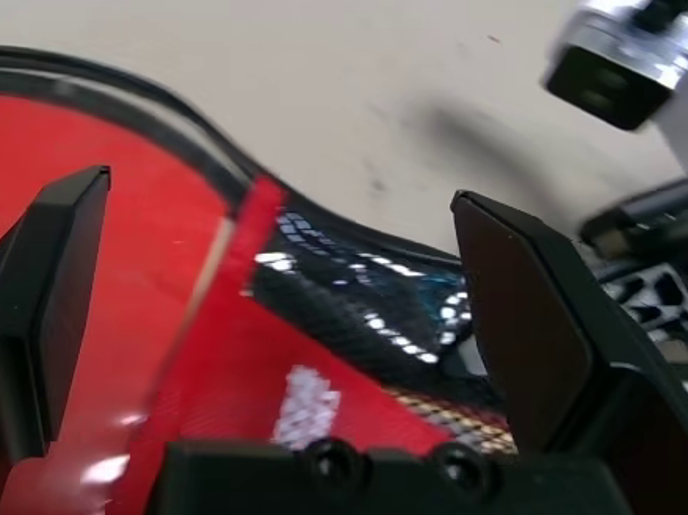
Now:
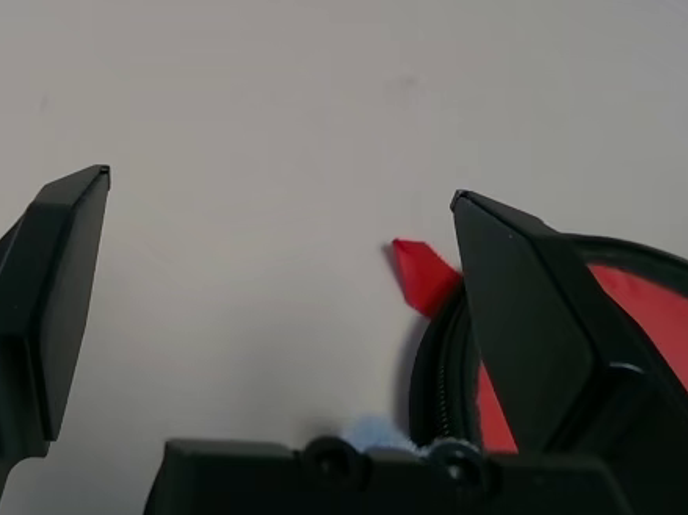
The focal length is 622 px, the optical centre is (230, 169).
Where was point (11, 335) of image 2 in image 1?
on the gripper
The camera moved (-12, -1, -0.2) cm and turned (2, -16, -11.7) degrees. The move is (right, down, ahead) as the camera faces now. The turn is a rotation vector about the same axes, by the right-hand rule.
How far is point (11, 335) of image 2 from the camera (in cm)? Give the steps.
Match in image 1: it moves with the camera, so can't triangulate
Estimated depth: about 7.6 cm
